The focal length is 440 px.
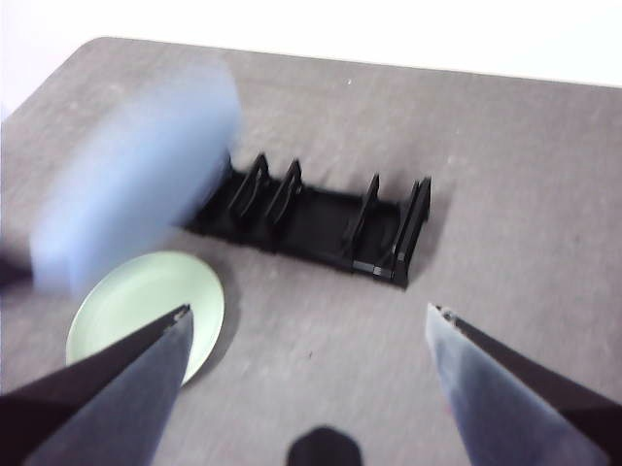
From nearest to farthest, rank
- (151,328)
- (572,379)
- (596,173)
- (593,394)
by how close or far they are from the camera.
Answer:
(593,394) < (151,328) < (572,379) < (596,173)

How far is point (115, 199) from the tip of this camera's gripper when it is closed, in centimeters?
25.3

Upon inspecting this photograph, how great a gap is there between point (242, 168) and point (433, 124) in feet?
0.997

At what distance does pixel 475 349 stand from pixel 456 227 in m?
0.485

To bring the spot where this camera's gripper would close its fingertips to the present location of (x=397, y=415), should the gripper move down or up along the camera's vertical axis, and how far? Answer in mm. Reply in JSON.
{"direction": "down", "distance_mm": 166}

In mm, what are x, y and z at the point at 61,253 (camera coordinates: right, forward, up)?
(-188, 323, -16)

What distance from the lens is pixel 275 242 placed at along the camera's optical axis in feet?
1.903

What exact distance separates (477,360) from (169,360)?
75 mm

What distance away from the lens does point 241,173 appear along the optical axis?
65.7 centimetres

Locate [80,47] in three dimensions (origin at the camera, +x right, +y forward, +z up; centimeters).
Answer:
(-53.2, 98.0, 41.2)

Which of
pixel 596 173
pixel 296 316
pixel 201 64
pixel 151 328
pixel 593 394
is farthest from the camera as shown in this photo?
pixel 201 64

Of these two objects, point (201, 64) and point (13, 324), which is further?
point (201, 64)

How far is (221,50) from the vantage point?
88.1 cm

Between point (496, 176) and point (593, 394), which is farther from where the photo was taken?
point (496, 176)

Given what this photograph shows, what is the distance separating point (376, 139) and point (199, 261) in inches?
12.69

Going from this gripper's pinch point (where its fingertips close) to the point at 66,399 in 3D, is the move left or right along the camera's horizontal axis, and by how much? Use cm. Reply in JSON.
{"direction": "left", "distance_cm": 4.3}

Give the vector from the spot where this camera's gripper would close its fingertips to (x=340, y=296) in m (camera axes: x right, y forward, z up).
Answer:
(0.027, 0.409, -0.055)

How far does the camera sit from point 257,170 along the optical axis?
2.011 feet

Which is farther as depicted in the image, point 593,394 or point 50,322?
point 50,322

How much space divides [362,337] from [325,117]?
379 mm

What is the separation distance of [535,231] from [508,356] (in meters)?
0.498

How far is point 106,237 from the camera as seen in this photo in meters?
0.330

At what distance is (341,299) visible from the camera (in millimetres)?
540

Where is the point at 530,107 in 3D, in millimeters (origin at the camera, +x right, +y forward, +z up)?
(314, 654, 185)

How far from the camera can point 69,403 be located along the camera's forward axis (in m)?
0.074

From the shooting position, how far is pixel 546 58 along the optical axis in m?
0.650

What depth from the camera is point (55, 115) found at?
84.9 centimetres
